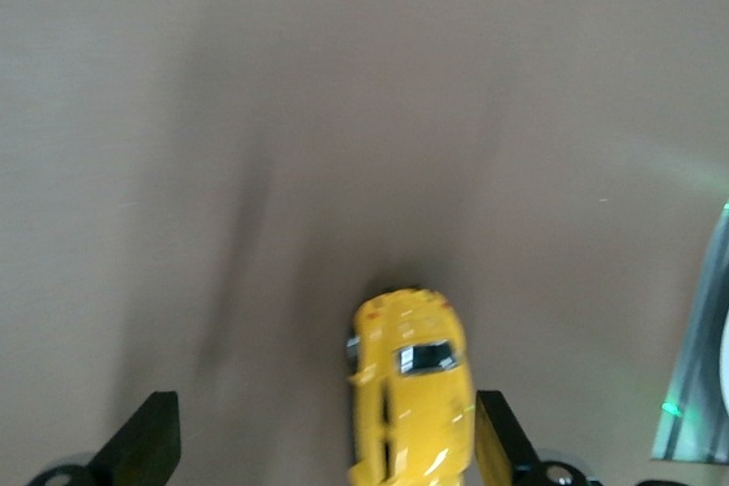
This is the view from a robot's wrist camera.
How far left or right of the fingertips is the yellow beetle car?
Answer:
29 mm to the right.
How far past the fingertips, in the pointing direction, is the yellow beetle car?
Answer:
15 mm.
